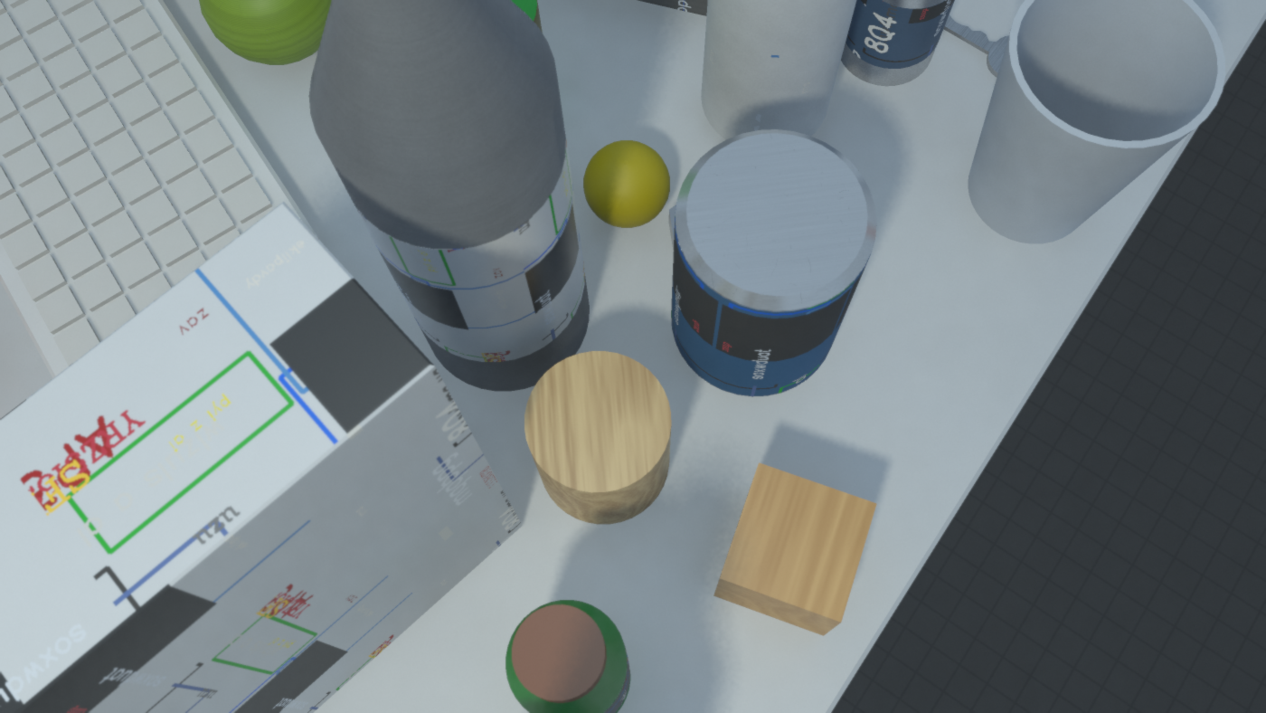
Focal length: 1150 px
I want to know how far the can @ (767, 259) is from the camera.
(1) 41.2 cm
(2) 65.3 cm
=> 1
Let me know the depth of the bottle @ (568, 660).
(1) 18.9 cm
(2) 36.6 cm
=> 2
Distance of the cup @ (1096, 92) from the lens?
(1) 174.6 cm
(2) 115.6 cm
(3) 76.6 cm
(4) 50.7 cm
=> 4
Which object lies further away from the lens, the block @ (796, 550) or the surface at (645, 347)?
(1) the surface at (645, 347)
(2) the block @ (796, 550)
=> 1
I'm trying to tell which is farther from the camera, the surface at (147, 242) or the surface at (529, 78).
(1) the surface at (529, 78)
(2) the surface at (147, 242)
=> 2
